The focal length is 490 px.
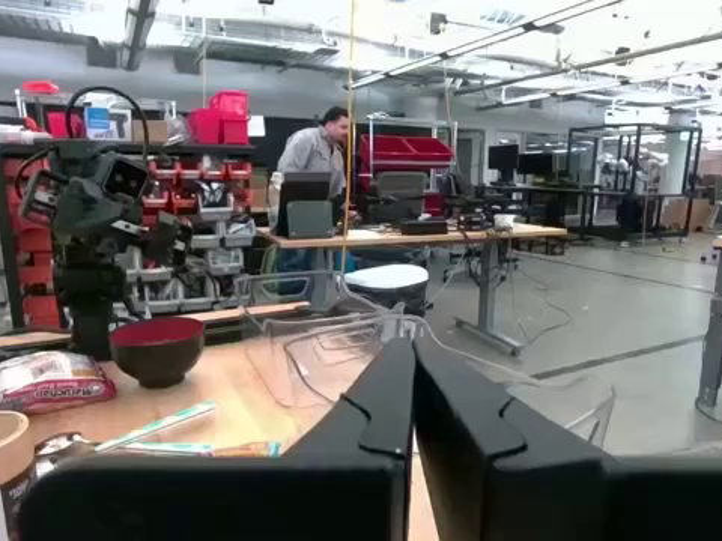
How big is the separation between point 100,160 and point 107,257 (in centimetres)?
13.9

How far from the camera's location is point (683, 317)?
12.082 ft

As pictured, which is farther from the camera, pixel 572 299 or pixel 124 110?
pixel 572 299

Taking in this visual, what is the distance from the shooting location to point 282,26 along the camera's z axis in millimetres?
4565

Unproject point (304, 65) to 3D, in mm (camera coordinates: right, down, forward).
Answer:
(-577, -2100, 4987)

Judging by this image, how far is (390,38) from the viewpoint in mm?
4758

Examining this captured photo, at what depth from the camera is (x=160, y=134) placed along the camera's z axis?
2.291m

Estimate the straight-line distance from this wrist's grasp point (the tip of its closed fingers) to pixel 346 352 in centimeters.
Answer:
42.9

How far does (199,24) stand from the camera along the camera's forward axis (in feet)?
14.964

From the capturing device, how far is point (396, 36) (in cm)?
472.6

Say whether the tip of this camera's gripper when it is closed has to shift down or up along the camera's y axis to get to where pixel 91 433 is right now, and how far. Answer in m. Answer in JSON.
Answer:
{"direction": "down", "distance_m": 0.148}

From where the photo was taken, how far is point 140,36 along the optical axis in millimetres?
4342

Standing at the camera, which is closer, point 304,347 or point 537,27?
point 304,347

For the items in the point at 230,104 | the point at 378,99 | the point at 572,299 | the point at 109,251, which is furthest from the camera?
the point at 378,99

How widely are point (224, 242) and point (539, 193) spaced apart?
13.281ft

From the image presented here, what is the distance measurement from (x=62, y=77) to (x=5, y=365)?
511.3 cm

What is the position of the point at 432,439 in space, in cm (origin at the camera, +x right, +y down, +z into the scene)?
(1.2, 3.0, 8.5)

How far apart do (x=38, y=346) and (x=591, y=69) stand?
5736 mm

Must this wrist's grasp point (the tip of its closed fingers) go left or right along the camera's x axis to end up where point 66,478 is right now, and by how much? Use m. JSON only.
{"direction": "left", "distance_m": 0.032}

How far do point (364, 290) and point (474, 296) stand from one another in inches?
79.17

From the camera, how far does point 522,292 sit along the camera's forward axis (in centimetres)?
449.3

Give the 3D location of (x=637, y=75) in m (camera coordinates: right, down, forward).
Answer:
(2.934, -2.069, 5.139)

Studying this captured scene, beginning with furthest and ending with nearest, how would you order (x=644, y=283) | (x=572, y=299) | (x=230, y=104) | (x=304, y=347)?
(x=644, y=283), (x=572, y=299), (x=230, y=104), (x=304, y=347)

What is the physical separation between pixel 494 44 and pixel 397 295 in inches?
148.65

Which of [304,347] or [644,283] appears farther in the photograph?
[644,283]

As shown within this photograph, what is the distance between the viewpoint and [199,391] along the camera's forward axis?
594 millimetres

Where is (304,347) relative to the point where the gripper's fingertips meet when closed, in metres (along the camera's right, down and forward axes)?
(-0.066, 0.057, 0.370)
